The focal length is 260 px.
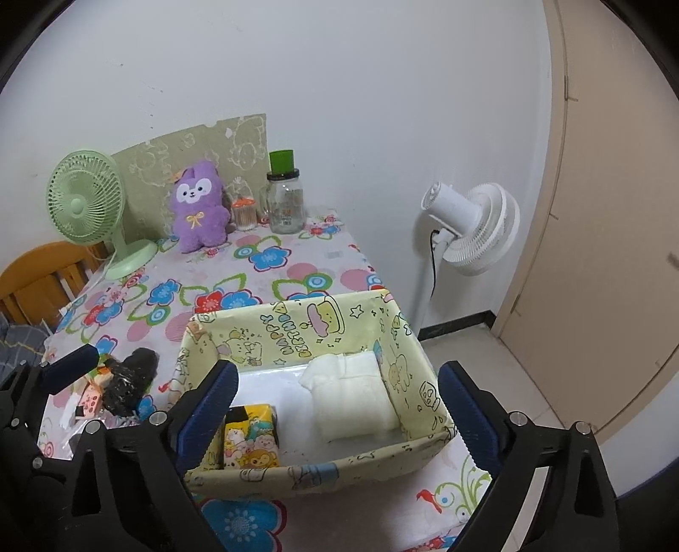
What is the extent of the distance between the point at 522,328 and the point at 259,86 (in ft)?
4.685

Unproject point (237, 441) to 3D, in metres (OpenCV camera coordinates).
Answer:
(-0.088, 0.133, 0.192)

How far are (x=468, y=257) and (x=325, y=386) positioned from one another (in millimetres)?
559

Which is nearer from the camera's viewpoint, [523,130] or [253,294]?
[253,294]

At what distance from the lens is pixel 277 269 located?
1.519 ft

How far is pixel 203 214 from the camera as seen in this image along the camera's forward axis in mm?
512

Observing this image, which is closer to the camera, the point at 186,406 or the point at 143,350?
the point at 186,406

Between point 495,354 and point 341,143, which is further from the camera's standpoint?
point 495,354

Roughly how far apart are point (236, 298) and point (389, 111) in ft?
2.012

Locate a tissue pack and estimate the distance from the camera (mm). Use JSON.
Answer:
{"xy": [251, 437], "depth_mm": 193}

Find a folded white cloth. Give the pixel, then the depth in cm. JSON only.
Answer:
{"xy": [352, 399], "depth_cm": 22.5}

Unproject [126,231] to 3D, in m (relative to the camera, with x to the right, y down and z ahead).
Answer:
(-0.622, -0.177, 0.569)

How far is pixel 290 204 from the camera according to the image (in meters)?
0.542

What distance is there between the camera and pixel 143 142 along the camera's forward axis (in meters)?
0.454

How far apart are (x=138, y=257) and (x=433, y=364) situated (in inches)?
48.36

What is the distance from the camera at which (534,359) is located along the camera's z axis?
3.254 ft

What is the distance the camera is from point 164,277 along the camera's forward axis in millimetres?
459

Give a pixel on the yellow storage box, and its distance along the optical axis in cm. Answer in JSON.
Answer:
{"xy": [323, 336], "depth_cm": 26.0}

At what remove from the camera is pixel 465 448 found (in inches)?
8.08

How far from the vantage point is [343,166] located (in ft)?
2.147

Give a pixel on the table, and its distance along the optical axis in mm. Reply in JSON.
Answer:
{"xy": [272, 276], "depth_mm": 447}
